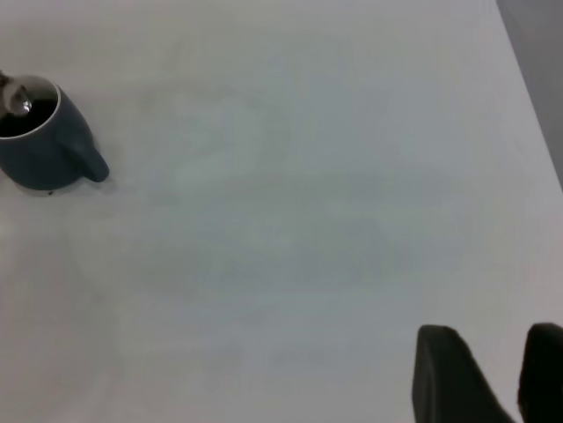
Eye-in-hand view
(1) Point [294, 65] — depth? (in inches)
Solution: 25in.
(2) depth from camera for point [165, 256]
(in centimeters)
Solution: 51cm.
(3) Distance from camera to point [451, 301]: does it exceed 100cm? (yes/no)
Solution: No.
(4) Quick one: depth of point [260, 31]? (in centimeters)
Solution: 66cm.
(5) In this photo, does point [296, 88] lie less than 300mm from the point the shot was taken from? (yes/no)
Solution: No.
